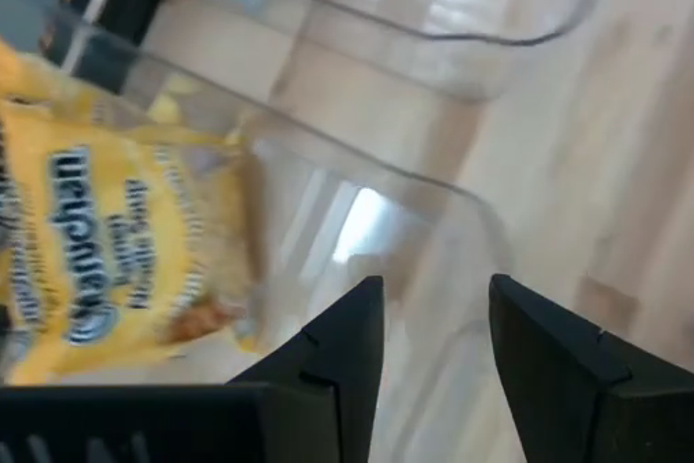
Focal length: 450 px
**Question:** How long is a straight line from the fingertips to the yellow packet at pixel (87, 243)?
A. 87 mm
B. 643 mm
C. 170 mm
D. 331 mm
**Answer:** C

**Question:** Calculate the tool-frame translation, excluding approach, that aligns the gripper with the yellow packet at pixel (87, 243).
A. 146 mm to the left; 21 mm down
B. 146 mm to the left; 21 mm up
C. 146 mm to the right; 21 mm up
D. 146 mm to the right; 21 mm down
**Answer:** A

